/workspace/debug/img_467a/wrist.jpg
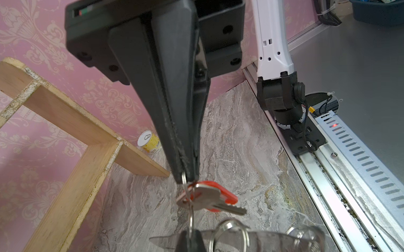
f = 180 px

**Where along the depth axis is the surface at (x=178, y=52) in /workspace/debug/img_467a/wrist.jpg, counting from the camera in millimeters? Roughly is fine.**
86 millimetres

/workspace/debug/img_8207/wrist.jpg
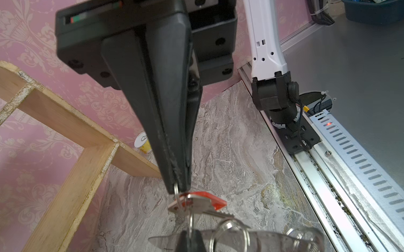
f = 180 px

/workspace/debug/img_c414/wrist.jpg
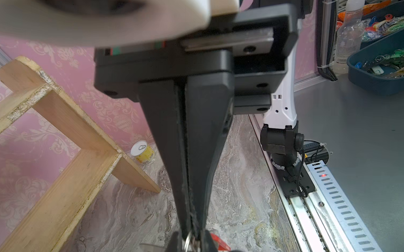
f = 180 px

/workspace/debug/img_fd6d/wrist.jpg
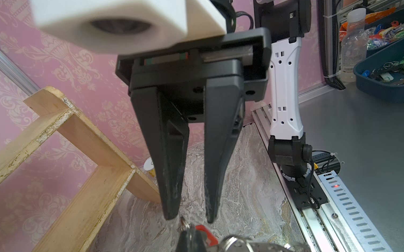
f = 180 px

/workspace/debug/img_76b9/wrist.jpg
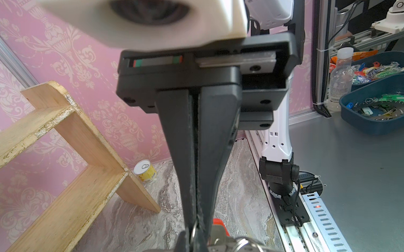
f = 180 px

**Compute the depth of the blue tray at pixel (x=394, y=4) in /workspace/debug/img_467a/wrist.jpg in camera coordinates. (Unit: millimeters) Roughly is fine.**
451 millimetres

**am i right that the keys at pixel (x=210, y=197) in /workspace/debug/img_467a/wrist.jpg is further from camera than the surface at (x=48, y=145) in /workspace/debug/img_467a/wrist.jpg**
no

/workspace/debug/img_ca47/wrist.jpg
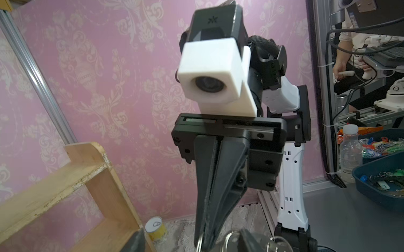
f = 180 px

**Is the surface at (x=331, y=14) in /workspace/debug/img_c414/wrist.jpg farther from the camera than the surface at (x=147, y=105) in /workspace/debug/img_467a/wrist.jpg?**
yes

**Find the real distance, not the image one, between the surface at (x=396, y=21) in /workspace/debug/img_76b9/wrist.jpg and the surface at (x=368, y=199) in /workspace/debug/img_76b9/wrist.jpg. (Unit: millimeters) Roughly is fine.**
938 millimetres

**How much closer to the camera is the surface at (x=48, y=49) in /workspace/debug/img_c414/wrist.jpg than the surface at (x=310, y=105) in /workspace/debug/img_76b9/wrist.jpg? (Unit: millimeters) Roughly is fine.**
171 millimetres

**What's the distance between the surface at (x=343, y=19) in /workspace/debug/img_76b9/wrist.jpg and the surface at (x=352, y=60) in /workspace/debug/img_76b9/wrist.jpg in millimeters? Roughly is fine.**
329 millimetres

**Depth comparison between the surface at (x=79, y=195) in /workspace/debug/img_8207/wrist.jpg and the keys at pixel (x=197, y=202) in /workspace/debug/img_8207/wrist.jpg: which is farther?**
the surface at (x=79, y=195) in /workspace/debug/img_8207/wrist.jpg

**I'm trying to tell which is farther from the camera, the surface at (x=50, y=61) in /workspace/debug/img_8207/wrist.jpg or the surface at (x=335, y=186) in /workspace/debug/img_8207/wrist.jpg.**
the surface at (x=50, y=61) in /workspace/debug/img_8207/wrist.jpg

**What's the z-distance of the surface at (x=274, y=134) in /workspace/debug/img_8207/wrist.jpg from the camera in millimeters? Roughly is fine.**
485 millimetres

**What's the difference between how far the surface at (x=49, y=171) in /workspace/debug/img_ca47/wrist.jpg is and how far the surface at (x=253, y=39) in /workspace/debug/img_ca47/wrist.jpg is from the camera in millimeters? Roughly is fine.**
418 millimetres

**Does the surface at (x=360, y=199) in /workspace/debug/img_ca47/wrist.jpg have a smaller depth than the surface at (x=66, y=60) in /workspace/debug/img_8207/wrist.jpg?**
no

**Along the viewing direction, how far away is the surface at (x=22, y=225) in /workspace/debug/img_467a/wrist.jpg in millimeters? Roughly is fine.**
490 millimetres

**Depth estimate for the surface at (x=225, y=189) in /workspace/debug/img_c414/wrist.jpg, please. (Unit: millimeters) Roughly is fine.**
525 millimetres

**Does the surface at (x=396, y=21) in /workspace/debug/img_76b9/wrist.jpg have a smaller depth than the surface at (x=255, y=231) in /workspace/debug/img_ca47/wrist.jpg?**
no

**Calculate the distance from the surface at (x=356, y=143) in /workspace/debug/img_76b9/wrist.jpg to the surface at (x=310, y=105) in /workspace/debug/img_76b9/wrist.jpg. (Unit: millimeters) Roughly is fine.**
216 millimetres

